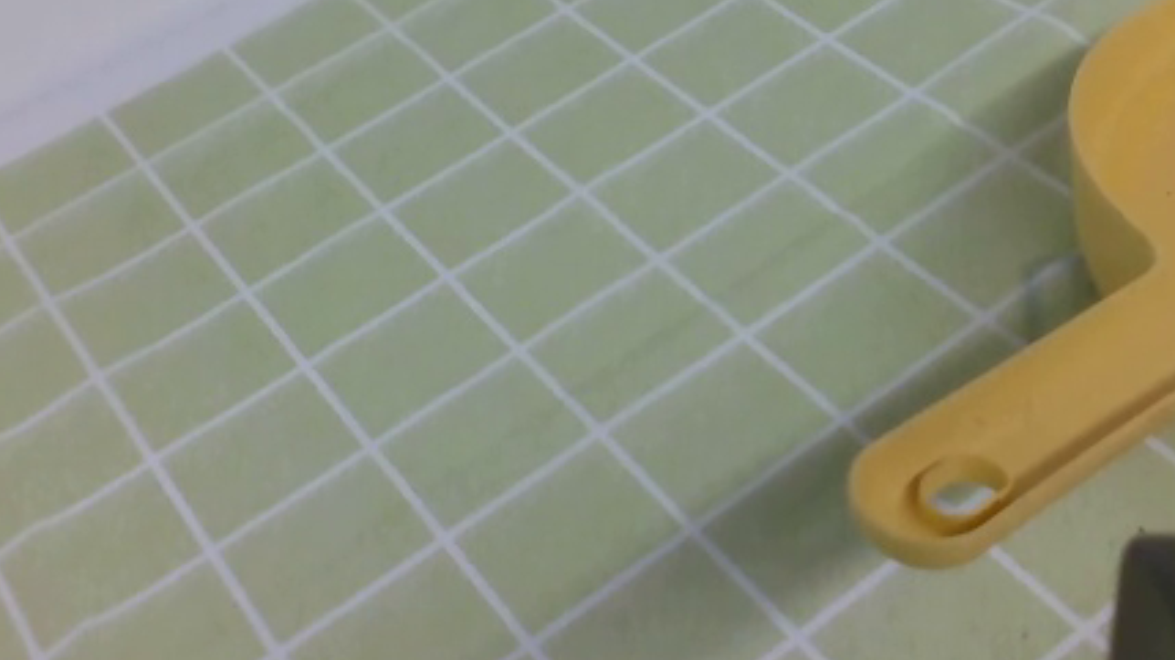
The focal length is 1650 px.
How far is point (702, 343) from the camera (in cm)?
51.9
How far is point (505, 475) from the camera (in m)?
0.50
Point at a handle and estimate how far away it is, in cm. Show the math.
Pixel: (970, 466)
Opposite edges: (1007, 361), (1083, 475)
Apparent span = sqrt((1083 - 1007)**2 + (475 - 361)**2) = 137 px
Real span ~ 3.1 cm
Distance from the camera = focal length * real span / apparent span = 1650 * 3.1 / 137 = 37.3 cm
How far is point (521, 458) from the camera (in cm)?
50.1
